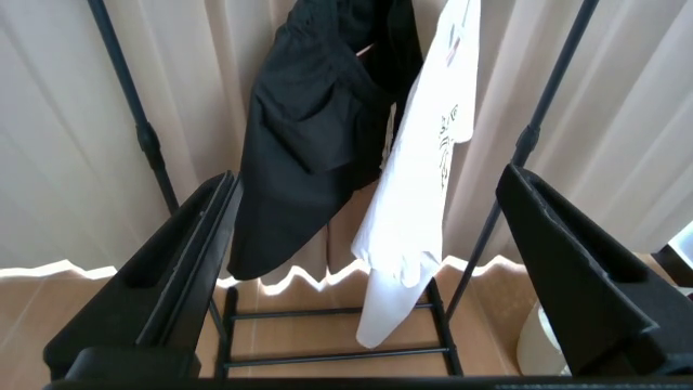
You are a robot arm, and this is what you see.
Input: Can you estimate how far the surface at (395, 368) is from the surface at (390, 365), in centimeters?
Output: About 2.0 centimeters.
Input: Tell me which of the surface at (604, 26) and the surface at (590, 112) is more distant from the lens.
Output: The surface at (590, 112).
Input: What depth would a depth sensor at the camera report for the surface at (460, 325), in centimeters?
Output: About 122.7 centimeters.
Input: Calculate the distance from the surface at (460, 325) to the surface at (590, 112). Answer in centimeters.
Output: About 78.3 centimeters.
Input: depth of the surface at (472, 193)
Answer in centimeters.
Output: About 108.6 centimeters.
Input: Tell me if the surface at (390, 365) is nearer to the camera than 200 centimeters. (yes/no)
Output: Yes.
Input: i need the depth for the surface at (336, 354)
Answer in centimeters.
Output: About 115.5 centimeters.
